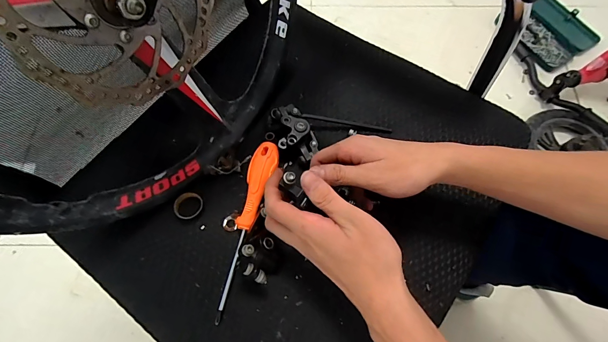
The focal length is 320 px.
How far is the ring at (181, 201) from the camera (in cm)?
36.8
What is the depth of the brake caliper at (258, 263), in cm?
32.9
